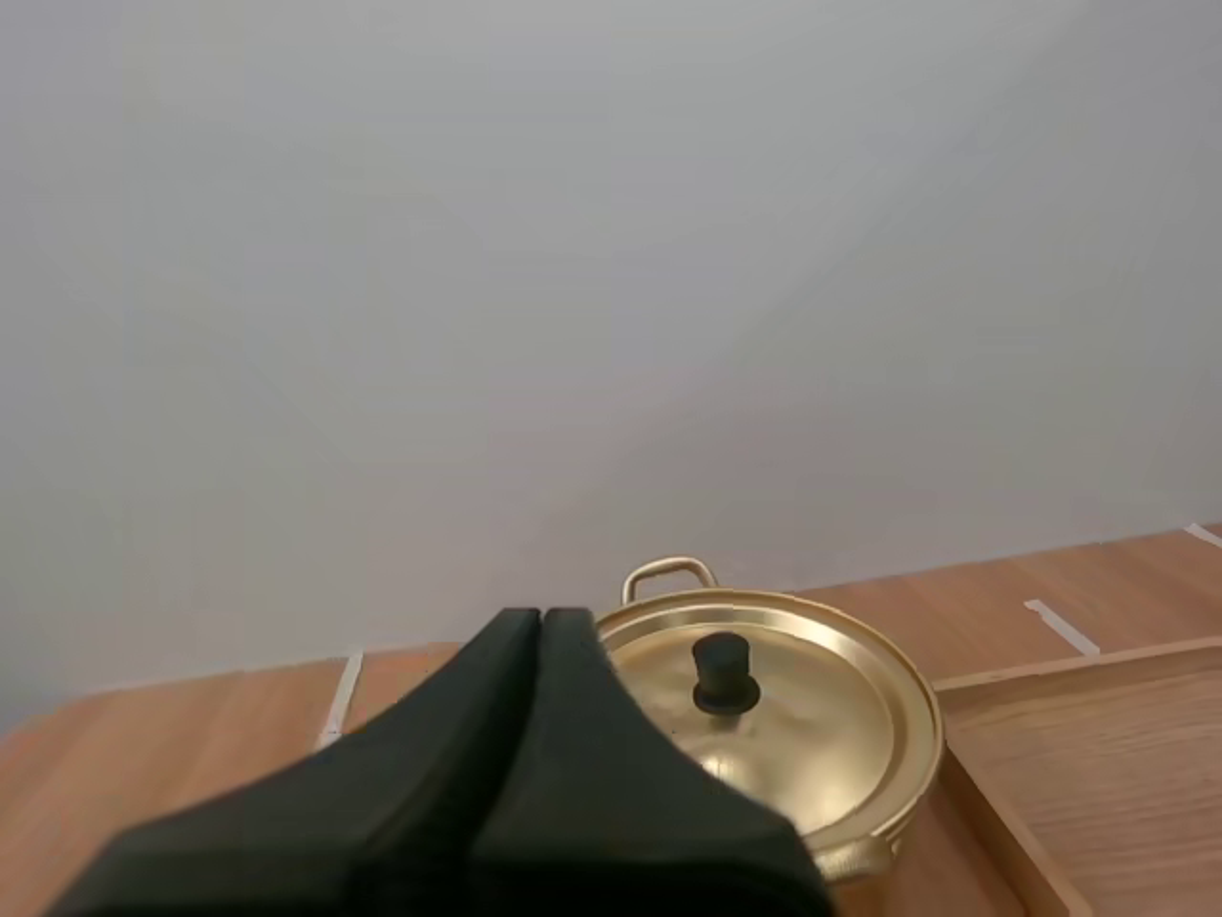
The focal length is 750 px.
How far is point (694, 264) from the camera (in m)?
0.448
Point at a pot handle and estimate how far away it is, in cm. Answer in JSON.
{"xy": [673, 564], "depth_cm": 40.2}
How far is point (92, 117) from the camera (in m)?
0.386
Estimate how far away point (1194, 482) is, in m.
0.536
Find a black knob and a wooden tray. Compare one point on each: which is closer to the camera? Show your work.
Black knob: at (728, 692), depth ≈ 29.9 cm
Wooden tray: at (1089, 755), depth ≈ 34.5 cm
Depths: 29.9 < 34.5
Answer: black knob
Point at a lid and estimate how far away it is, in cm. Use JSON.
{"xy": [787, 696], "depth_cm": 30.9}
